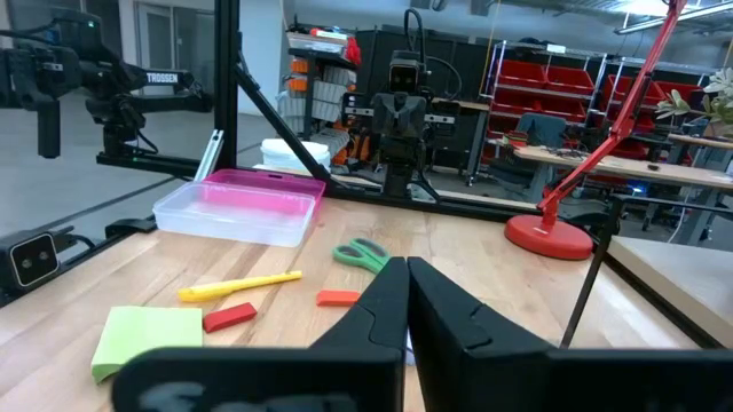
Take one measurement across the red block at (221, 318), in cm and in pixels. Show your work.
Real size: about 4.9 cm
Endpoints: (202, 325), (253, 308)
Size in the image = sqrt((253 - 202)^2 + (325 - 308)^2) = 54 px
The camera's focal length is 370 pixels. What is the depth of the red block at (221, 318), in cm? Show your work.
Depth = focal length * real size / size in the image = 370 * 4.9 / 54 = 33.6 cm
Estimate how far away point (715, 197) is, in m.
2.544
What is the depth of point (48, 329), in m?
0.322
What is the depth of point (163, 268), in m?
0.435
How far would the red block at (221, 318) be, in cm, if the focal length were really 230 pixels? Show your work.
Depth = focal length * real size / size in the image = 230 * 4.9 / 54 = 20.9 cm
